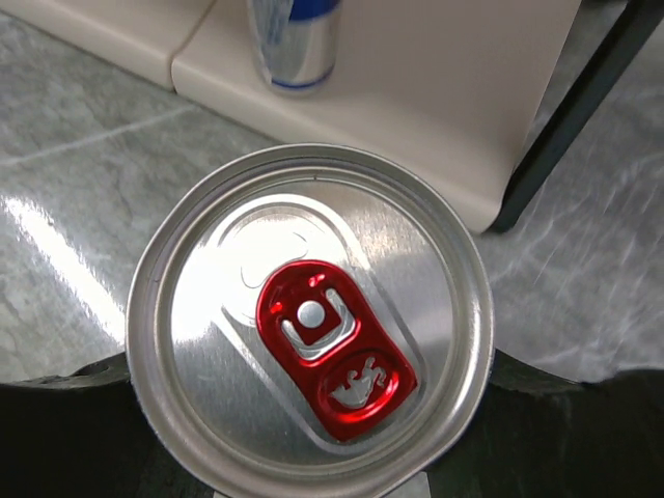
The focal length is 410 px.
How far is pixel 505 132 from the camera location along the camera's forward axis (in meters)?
0.27

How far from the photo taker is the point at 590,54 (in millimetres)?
314

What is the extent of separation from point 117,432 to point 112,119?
30.0 cm

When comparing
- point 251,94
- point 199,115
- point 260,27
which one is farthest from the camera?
point 199,115

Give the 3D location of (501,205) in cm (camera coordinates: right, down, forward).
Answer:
(10.3, -2.6, 25.8)

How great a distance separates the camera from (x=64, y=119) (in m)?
0.27

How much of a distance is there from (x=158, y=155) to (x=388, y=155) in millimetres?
154

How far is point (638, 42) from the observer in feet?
0.65

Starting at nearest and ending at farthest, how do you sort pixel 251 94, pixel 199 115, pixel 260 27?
1. pixel 260 27
2. pixel 251 94
3. pixel 199 115

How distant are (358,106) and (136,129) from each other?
5.99 inches

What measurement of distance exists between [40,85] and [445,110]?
277mm

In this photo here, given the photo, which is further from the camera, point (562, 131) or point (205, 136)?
point (205, 136)

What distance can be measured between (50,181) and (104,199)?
0.04 metres

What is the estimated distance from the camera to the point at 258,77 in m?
0.26

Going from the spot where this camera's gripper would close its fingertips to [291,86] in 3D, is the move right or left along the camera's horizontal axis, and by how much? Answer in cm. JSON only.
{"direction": "left", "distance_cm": 2.5}

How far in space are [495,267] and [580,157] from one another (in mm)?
109

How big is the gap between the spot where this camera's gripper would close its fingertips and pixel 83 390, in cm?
11.7

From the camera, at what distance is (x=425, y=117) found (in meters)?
0.27

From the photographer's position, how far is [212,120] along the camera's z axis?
0.925ft

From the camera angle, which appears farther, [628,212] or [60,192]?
[628,212]

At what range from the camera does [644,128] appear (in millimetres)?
306

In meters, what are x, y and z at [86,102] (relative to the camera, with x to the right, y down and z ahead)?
(-0.175, -0.100, 0.278)

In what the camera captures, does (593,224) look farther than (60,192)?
Yes

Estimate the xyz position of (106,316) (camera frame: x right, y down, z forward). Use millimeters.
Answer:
(-145, 43, 251)

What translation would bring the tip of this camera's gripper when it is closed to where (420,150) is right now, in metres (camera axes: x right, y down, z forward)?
(0.057, -0.080, 0.110)

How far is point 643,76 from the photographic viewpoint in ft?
1.03

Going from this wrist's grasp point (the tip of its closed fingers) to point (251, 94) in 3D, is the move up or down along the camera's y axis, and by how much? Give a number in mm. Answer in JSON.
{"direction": "up", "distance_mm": 116}
